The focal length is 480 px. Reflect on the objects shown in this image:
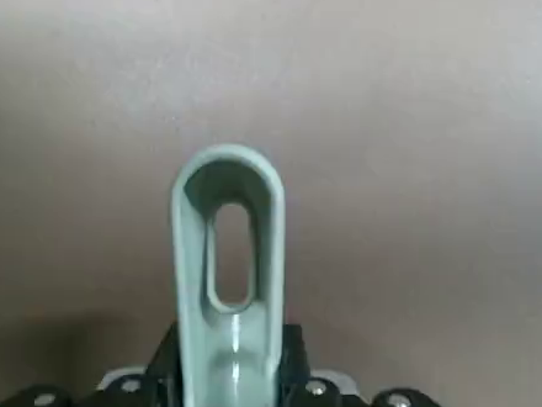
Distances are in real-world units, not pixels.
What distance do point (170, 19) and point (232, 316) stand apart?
0.172 meters

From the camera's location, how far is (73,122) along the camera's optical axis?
244 millimetres

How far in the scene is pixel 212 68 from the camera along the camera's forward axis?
0.247 meters

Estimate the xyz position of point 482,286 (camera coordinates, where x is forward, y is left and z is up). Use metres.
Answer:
(0.227, -0.099, -0.039)

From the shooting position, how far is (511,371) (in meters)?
0.220

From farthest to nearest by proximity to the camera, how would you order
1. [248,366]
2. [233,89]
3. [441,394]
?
[233,89] > [441,394] > [248,366]

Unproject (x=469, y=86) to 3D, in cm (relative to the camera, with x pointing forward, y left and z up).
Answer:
(24.2, -10.1, 5.9)

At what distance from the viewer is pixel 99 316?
9.01 inches

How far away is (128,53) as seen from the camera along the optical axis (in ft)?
0.817

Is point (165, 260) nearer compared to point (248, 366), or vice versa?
point (248, 366)

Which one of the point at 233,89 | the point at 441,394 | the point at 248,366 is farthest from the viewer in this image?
the point at 233,89

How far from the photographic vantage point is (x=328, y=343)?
224 mm

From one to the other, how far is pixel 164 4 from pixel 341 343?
196mm

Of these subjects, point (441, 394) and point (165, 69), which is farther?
point (165, 69)

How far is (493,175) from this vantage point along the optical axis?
0.235 m

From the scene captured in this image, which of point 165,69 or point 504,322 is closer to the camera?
point 504,322

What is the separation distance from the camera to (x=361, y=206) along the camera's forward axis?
234 mm

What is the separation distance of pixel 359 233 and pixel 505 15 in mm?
139

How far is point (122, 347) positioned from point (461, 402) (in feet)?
0.520

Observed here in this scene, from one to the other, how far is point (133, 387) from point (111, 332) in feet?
0.423

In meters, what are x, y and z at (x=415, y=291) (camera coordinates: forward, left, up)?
(0.227, -0.068, -0.041)

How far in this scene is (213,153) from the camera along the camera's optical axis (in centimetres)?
12.7

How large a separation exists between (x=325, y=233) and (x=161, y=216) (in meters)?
0.081
